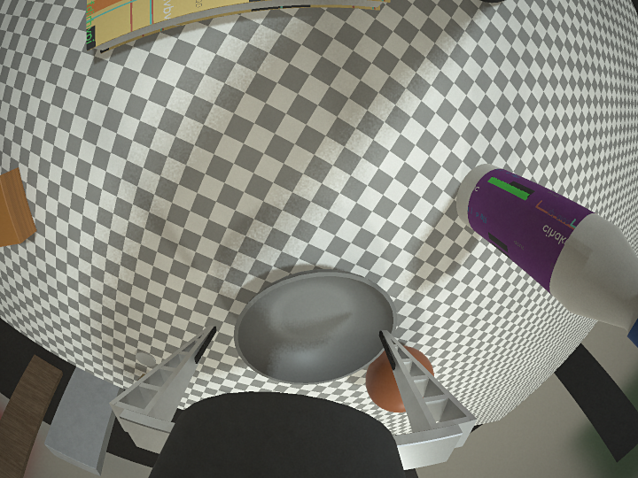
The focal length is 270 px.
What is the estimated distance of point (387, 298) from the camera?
0.179 metres

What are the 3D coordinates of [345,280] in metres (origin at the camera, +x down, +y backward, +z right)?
(0.029, -0.191, 0.018)

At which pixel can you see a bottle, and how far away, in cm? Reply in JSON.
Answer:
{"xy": [555, 244], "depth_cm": 10.2}

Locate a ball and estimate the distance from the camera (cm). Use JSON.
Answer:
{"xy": [386, 383], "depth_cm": 20.6}

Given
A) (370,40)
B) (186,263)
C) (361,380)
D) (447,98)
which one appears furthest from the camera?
(361,380)

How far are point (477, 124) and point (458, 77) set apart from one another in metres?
0.037

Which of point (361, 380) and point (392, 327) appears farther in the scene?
point (361, 380)

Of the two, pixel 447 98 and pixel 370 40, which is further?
pixel 447 98

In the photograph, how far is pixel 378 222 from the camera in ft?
0.611

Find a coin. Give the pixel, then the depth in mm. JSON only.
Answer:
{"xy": [145, 358], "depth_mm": 214}

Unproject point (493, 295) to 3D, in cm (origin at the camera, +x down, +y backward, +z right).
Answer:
(6.1, -25.0, 18.8)

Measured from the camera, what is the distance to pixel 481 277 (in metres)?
0.233

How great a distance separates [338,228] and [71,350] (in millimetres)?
322

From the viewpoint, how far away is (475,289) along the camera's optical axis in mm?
239

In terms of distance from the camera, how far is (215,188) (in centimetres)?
15.8

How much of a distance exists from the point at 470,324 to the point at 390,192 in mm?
197

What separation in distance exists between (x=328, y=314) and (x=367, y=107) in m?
0.155

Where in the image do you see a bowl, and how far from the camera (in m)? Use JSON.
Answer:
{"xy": [314, 327], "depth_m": 0.217}

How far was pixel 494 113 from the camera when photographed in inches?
6.28

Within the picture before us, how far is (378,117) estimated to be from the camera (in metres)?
0.153

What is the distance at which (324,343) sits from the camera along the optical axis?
22.7cm
